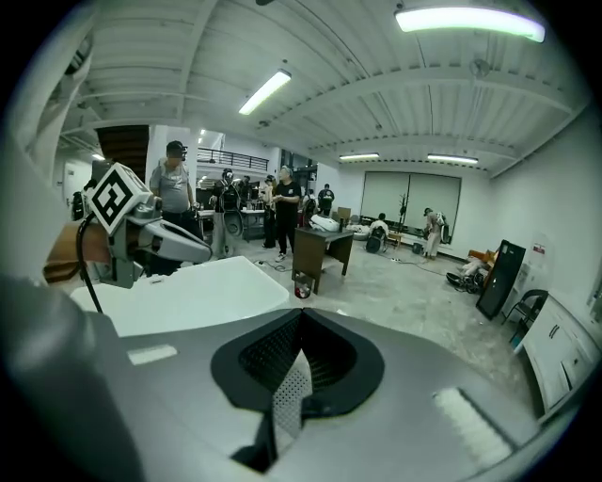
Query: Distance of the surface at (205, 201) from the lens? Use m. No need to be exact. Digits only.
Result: 2.9
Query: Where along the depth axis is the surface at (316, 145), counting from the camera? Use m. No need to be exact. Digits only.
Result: 3.9
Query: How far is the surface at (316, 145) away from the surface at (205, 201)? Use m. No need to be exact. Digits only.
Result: 3.5
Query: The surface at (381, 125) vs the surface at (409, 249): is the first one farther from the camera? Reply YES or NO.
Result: NO.
